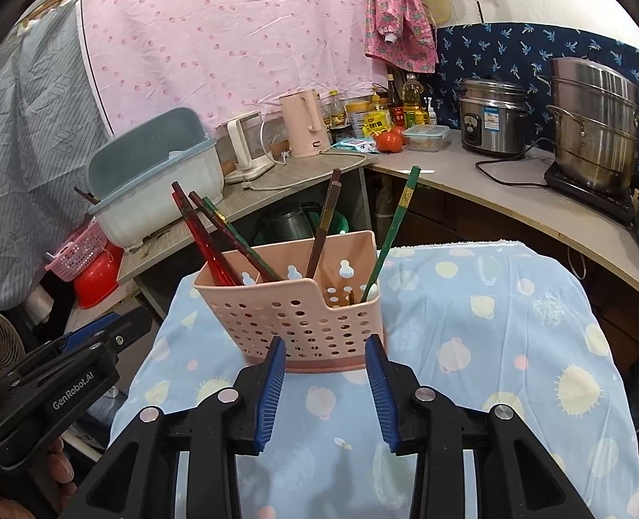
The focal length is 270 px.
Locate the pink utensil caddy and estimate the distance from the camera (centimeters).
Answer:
[297, 312], 25.3 centimeters

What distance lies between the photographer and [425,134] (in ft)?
2.566

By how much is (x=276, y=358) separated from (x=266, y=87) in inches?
41.24

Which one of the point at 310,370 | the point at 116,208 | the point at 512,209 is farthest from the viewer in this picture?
the point at 116,208

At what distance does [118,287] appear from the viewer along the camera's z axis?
0.659m

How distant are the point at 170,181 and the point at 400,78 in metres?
1.005

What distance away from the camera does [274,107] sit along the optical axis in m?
0.919

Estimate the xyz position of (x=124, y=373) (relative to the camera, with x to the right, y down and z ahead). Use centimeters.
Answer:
(-66.3, 36.9, 67.1)

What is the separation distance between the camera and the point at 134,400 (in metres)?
0.302

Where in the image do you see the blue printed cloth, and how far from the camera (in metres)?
[497,342], 0.264 metres

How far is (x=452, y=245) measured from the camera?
1.476ft

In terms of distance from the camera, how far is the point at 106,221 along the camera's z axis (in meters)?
0.549

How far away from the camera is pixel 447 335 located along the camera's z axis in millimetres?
300

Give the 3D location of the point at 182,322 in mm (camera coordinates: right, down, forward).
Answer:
(-237, 106, 413)

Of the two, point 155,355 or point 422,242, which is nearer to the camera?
point 155,355

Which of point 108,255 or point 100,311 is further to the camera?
point 108,255

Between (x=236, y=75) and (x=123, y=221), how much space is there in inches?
25.07

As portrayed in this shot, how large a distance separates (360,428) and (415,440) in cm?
21.9

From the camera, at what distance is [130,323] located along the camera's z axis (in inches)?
5.26
